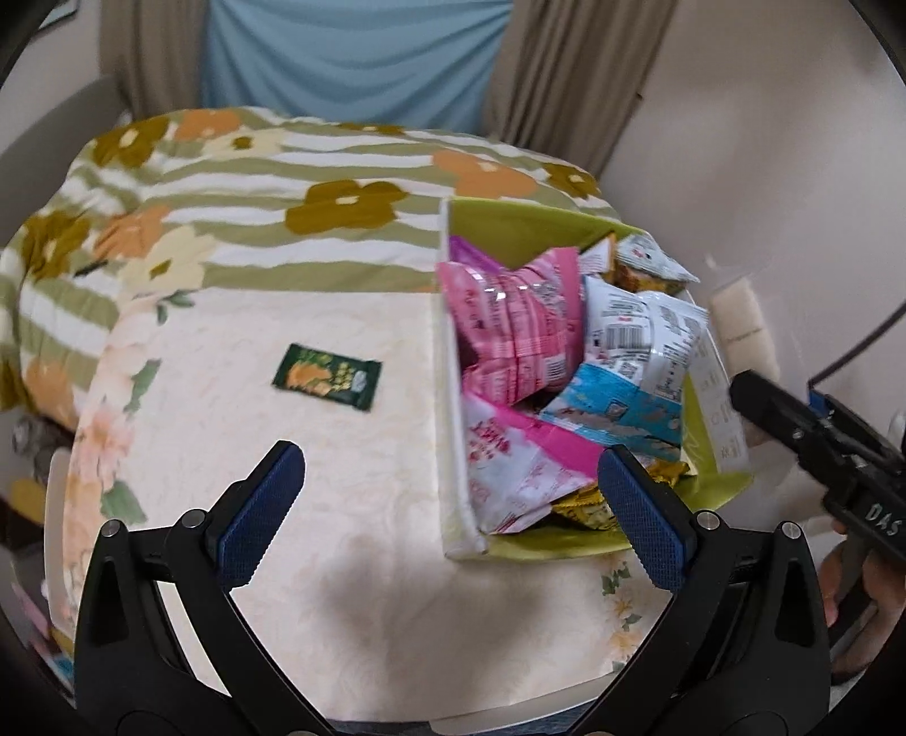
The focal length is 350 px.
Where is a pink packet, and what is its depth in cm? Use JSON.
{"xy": [520, 320], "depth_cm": 23.1}
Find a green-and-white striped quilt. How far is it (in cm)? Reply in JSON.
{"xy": [240, 197], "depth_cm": 71.7}
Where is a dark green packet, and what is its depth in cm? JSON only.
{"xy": [312, 371], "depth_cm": 32.2}
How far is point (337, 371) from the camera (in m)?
0.329
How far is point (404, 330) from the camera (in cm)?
38.1
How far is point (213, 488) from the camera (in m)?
0.240
